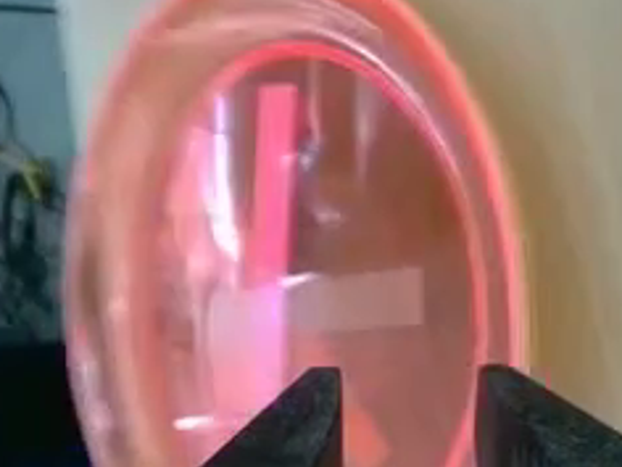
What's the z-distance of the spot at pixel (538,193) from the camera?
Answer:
15.4 cm.
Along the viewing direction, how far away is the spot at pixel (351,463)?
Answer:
18.2 cm.
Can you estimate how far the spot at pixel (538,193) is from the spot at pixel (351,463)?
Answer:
7.1 cm.
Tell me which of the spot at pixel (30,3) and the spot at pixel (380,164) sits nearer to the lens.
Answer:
The spot at pixel (380,164).
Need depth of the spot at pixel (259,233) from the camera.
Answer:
21.1 cm.
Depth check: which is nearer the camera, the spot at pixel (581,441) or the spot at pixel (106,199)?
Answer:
The spot at pixel (581,441).
